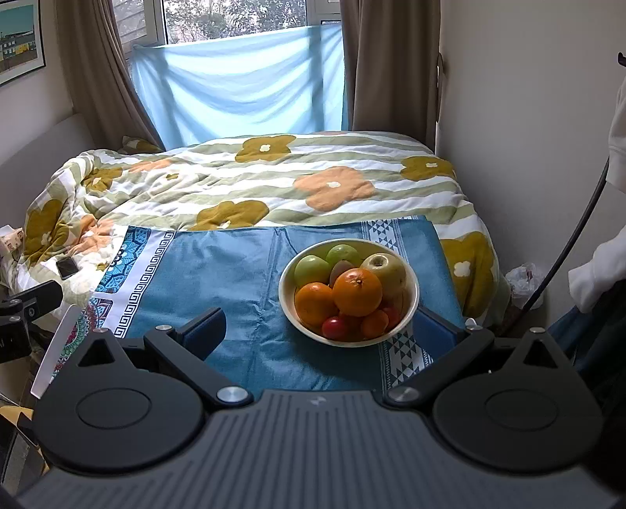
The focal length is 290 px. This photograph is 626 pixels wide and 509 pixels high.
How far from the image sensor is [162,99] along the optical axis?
1516 mm

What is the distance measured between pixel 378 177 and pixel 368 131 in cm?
55.0

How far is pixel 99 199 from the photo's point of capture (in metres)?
1.04

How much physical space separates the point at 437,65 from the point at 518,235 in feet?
3.20

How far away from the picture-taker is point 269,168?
1.19 metres

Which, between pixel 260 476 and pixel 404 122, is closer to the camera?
pixel 260 476

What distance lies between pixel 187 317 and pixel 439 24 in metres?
1.65

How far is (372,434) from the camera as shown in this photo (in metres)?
0.04

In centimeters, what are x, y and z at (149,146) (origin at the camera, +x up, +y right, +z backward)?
(61.8, -108.1, -159.6)

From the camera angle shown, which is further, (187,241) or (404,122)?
(404,122)

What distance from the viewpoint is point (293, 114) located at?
5.444ft

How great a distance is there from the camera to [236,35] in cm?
134.0

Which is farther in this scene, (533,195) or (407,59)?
(407,59)

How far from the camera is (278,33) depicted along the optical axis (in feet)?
4.38

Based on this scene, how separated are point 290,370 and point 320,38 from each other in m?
1.67

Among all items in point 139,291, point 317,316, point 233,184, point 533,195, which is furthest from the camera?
point 233,184

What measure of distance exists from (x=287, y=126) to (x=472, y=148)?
1091 mm

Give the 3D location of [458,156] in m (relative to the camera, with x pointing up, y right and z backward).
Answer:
(0.424, 0.700, -1.276)

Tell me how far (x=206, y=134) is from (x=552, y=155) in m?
1.82

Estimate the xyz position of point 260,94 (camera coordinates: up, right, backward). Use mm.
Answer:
(885, -335, -1568)

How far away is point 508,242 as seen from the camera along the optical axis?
36.83 inches

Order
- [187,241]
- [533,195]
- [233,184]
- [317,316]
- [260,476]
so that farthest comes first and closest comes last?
1. [233,184]
2. [533,195]
3. [187,241]
4. [317,316]
5. [260,476]

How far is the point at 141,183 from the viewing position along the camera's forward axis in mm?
1154
